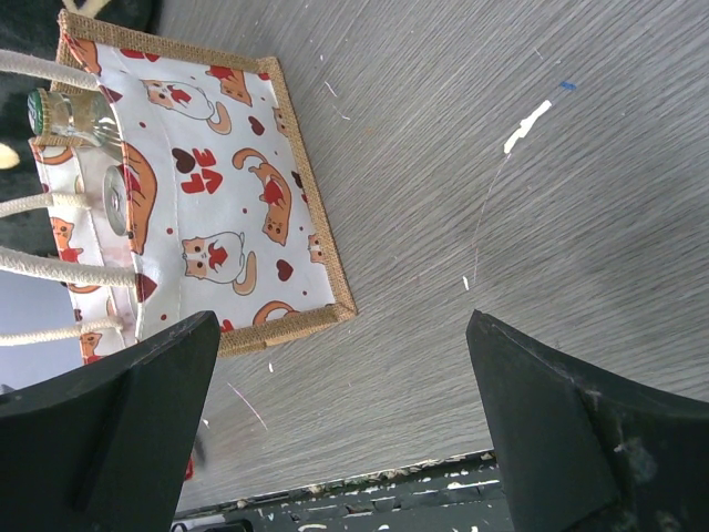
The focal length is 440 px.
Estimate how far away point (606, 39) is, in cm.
19.2
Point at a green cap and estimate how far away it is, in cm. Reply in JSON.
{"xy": [38, 96], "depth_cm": 25.3}
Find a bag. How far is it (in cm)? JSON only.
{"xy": [229, 237], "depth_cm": 27.3}
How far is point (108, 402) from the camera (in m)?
0.08
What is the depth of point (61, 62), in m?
0.26
